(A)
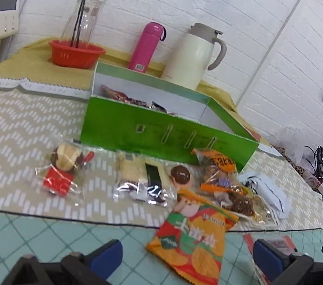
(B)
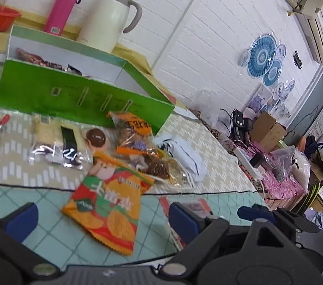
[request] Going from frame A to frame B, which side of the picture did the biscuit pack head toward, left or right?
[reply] Left.
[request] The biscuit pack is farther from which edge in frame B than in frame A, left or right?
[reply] Right.
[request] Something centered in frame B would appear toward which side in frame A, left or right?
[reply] Right.
